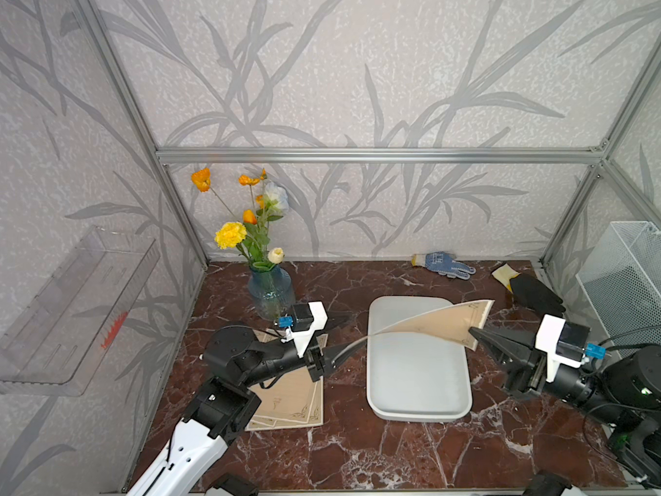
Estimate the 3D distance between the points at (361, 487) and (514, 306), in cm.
69.1
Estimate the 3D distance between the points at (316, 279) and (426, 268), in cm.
37.2
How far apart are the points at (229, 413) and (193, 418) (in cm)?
4.8
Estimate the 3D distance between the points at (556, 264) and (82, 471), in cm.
141.5
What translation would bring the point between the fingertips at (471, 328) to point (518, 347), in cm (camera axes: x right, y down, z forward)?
4.6, 2.0, -3.9
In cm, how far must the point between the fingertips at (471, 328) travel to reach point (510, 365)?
6.8
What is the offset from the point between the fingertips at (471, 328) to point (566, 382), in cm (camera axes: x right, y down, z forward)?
10.0, 6.1, -4.9
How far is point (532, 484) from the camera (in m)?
0.68
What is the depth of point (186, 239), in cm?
114.9
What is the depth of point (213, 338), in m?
0.49
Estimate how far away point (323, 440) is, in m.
0.85
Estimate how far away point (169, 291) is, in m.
1.08
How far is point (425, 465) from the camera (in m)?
0.82
